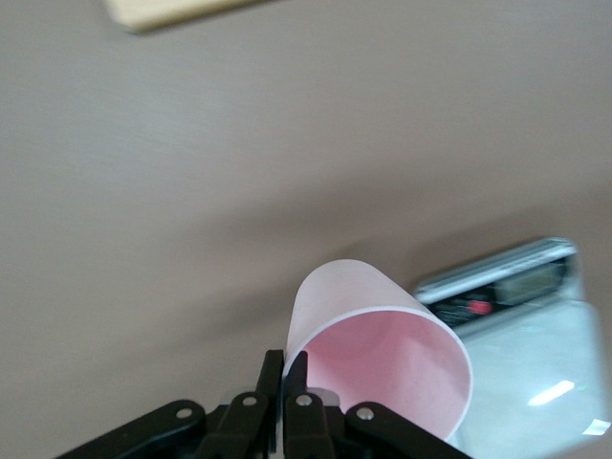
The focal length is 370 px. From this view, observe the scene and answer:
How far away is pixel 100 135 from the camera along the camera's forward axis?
0.260 m

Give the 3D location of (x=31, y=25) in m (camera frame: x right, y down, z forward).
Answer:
(-0.182, -0.136, 0.241)

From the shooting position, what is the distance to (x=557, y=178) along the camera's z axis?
0.324 m

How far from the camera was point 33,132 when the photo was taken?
0.254m

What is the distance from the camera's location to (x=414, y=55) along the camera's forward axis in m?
0.284

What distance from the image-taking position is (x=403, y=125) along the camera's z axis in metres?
0.293

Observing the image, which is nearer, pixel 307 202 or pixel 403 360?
pixel 403 360

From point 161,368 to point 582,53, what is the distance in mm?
435

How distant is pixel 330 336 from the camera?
22.2cm

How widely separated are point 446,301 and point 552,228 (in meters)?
0.127

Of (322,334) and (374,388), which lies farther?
(322,334)

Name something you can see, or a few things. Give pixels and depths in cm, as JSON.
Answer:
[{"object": "pink cup", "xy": [378, 355], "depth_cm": 20.6}]

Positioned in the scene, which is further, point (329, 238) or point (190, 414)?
point (329, 238)

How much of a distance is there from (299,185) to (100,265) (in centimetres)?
16.3

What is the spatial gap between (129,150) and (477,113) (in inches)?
10.71

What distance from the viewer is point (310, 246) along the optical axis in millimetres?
301

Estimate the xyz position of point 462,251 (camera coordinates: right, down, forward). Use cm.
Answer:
(13.4, 1.6, 32.4)

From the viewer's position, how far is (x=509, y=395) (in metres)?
0.318
